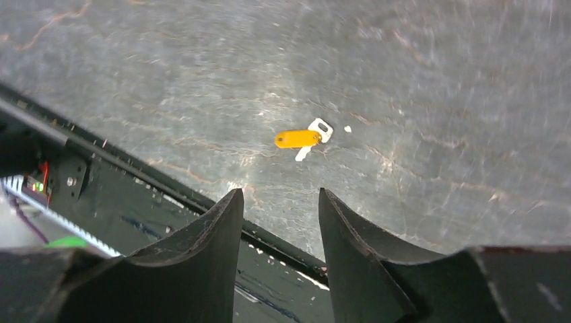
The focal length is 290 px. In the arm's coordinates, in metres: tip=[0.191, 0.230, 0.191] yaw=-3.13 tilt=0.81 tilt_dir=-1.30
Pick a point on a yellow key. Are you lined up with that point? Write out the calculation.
Yellow key: at (294, 138)
Where the gripper would land, going straight down: (324, 159)
Offset right in the image ~ -0.031 m
Offset up in the image ~ 0.024 m
Image right, in the arm's axes = (cos(yaw), sin(yaw)) = (cos(-3.13), sin(-3.13)) = (-1.000, -0.012)
Image up, in the arm's axes = (-sin(yaw), cos(yaw)) = (0.012, -1.000)
Move = offset right * image right + offset up * image up = -0.031 * (-1.000, -0.012) + 0.024 * (0.012, -1.000) = (0.031, -0.024) m
Goal = tip + move = (0.191, 0.230) + (0.031, -0.024) = (0.222, 0.206) m
Distance to move = sqrt(0.031**2 + (-0.024)**2) = 0.039 m
Lined up (within 0.02 m)? 0.039 >= 0.02, so no
